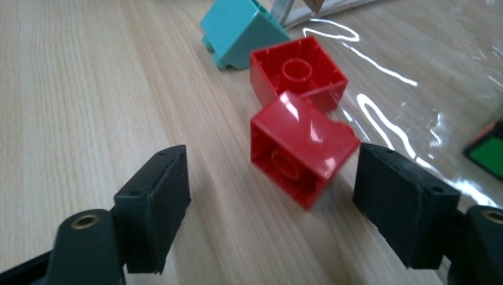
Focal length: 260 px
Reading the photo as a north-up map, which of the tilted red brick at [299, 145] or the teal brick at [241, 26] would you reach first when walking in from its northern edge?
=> the teal brick
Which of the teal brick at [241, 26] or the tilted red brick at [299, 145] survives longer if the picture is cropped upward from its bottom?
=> the teal brick
